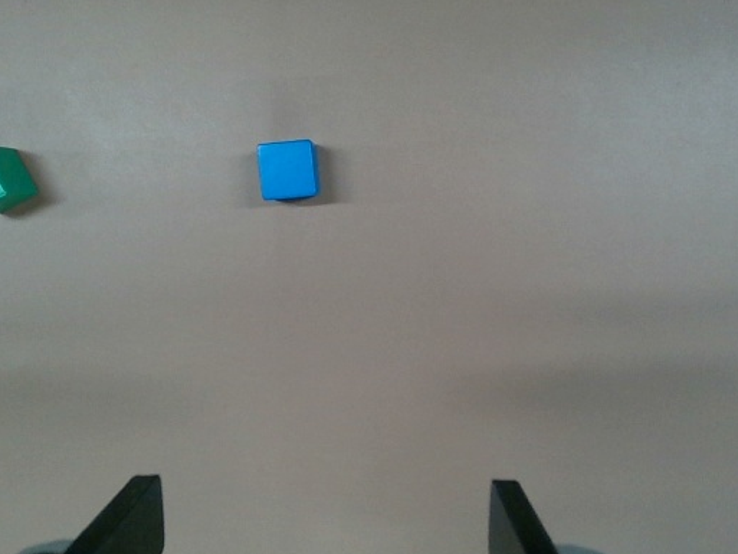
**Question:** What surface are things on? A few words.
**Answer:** A plain greyish-beige flat surface

**Question:** Depth difference? point <579, 462> vs. the blue cube at pixel <288, 170>. (in centimeters) Just the number.
**Answer:** 9.4

**Question:** Point <344, 487>: more than 100 cm from the lens or not? Yes or no?
**Answer:** no

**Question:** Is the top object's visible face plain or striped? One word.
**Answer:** Plain

**Question:** Point <205, 520> and the blue cube at pixel <288, 170>: distance? (in centimeters) Just the number.
**Answer:** 39.7

**Question:** What's the z-distance of point <422, 453> from the camera? (in centimeters) Just the number.
**Answer:** 59.0

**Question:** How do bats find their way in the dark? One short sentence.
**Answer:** Many bats use echolocation, listening for echoes of their calls.

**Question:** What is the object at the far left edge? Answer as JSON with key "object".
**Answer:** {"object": "green block"}

